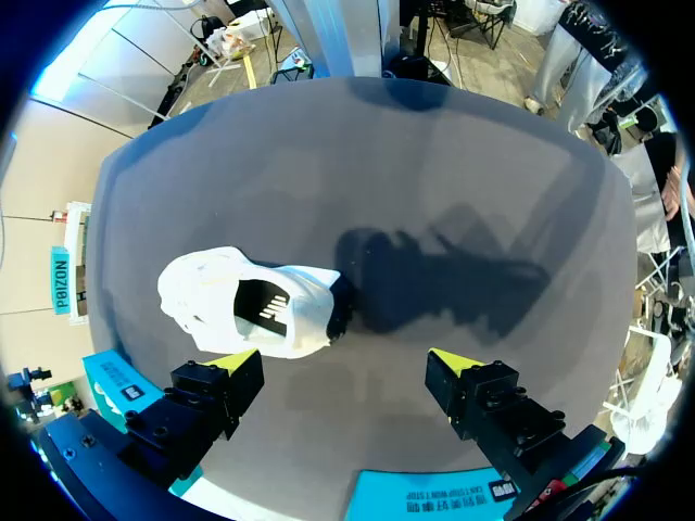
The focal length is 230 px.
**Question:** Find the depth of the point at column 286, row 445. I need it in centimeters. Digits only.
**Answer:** 29.6

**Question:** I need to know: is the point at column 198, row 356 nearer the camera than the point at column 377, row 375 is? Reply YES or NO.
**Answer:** NO

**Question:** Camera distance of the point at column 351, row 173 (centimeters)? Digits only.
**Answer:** 27.6

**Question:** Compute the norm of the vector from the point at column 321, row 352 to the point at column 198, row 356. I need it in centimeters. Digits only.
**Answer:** 23.6

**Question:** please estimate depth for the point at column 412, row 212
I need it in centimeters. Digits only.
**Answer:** 26.5

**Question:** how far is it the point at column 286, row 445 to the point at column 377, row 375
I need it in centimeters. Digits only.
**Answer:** 22.2

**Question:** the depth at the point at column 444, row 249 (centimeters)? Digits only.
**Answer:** 25.9

